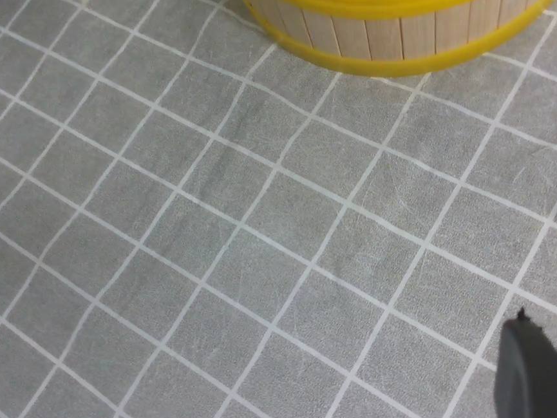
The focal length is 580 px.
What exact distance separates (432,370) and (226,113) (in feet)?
0.64

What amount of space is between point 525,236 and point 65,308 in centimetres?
26.2

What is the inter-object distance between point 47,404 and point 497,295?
251mm

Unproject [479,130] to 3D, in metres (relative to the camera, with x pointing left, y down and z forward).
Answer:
(-0.112, -0.044, 0.320)

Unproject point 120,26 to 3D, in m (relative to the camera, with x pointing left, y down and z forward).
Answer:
(0.108, -0.126, 0.414)

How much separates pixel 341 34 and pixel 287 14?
3.3 cm

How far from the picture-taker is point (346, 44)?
1.078 feet

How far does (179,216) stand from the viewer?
35.1 cm

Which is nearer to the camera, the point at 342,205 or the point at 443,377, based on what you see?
the point at 443,377

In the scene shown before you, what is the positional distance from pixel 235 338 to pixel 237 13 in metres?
0.21

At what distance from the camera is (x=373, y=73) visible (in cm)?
34.7

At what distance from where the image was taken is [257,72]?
14.65 inches

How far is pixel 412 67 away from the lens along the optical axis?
337mm

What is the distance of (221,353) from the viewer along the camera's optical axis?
31.4 centimetres

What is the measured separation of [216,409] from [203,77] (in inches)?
8.06

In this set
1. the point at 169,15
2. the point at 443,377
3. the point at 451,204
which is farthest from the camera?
the point at 169,15

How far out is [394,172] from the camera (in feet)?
1.06

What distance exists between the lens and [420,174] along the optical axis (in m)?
0.32

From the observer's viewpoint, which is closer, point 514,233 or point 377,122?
point 514,233

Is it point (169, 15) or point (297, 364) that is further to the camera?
point (169, 15)

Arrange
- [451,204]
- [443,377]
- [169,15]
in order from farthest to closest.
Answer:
[169,15] → [451,204] → [443,377]

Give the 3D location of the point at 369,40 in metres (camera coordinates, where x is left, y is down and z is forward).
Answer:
(-0.050, -0.092, 0.320)

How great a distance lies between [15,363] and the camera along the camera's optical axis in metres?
0.35
